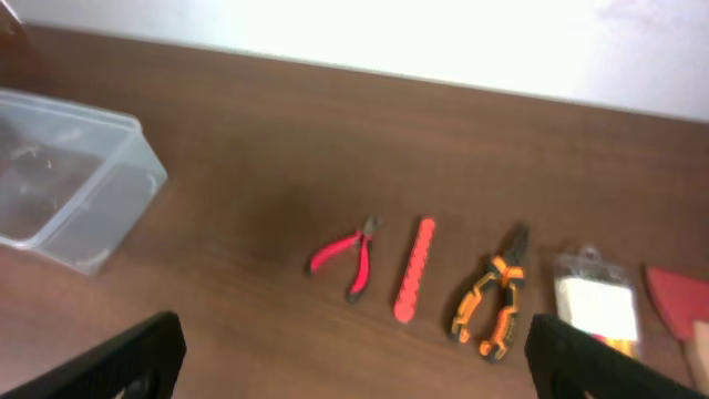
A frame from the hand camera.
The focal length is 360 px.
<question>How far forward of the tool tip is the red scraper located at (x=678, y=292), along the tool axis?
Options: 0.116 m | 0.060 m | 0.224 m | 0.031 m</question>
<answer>0.224 m</answer>
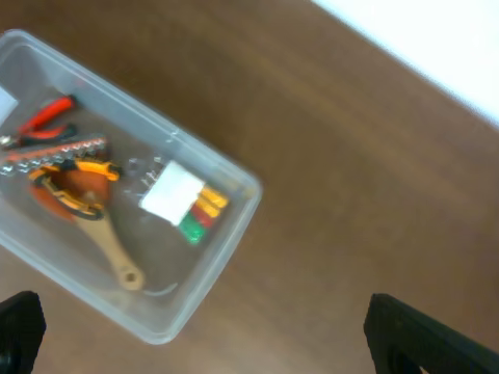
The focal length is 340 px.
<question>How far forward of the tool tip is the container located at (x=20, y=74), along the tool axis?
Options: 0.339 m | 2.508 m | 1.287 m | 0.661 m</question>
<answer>0.339 m</answer>
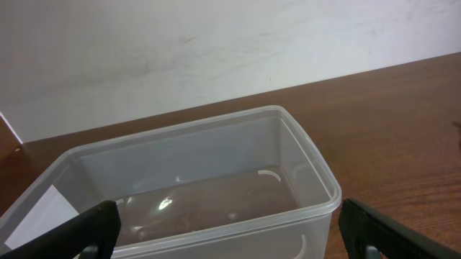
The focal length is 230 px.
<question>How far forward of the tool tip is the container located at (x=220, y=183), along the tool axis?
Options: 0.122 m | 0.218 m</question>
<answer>0.218 m</answer>
